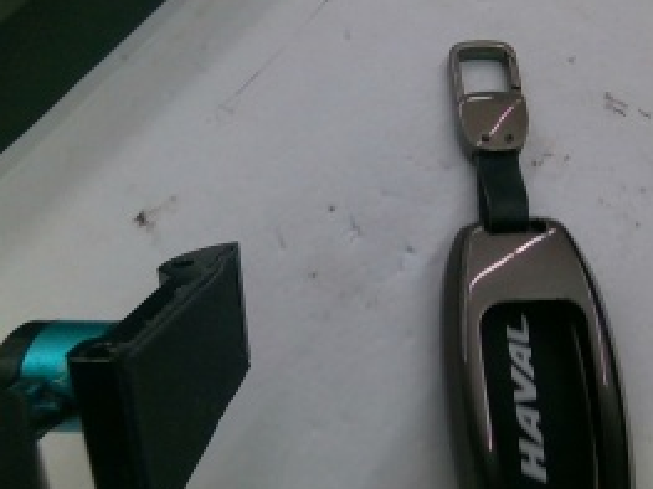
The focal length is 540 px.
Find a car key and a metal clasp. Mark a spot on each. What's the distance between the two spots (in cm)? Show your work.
Car key: at (537, 413), depth ≈ 12.6 cm
Metal clasp: at (492, 110), depth ≈ 15.9 cm
Gap in the image plane ≈ 7.9 cm
Depth gap = 15.9 - 12.6 = 3.3 cm
Distance = √(gap in the image plane² + depth gap²) = √(7.9² + 3.3²) = 8.6 cm
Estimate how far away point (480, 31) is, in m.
0.18
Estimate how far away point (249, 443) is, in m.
0.13
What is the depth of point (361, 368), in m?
0.14
